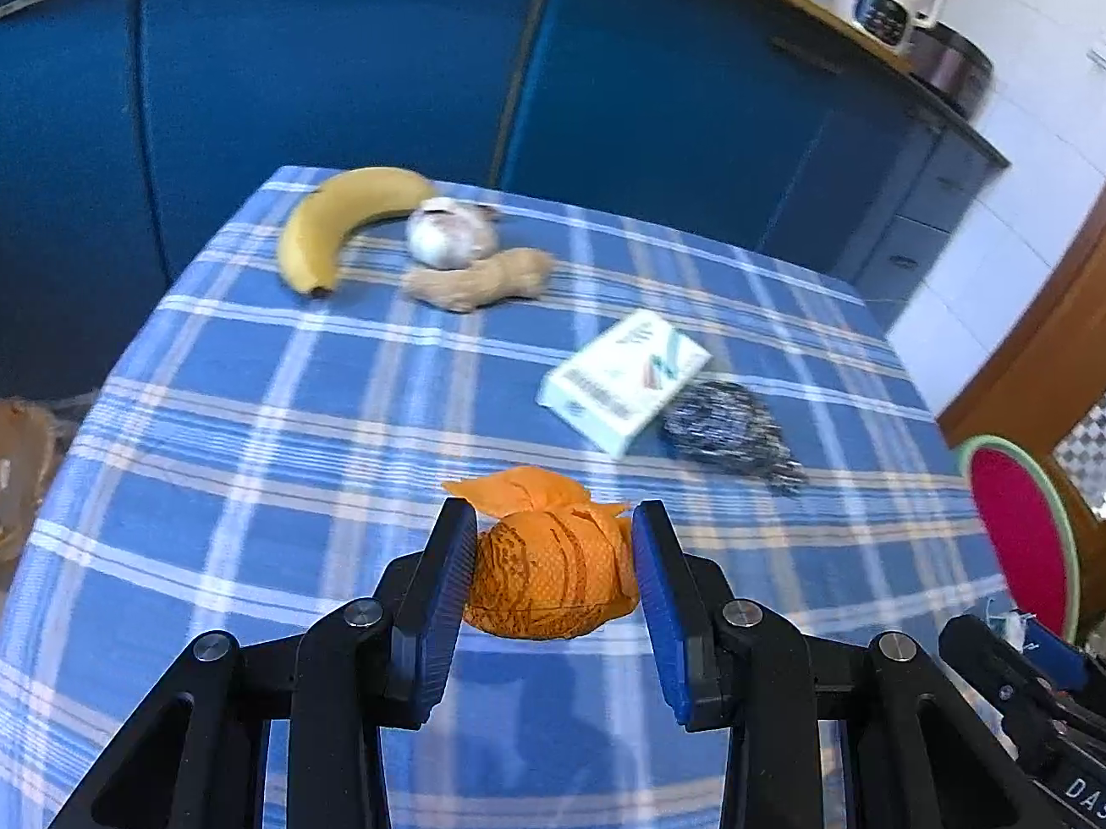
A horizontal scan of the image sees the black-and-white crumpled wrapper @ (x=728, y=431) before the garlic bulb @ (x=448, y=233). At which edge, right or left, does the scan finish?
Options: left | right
left
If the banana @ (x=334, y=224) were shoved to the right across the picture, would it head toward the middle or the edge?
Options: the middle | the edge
the middle
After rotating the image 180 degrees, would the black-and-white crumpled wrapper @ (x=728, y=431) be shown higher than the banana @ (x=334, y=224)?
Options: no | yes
yes
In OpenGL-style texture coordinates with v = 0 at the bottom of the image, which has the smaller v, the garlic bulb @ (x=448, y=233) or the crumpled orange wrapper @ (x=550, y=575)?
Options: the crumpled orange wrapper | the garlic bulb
the crumpled orange wrapper
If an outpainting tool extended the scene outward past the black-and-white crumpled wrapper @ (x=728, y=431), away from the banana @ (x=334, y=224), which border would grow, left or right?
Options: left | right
right
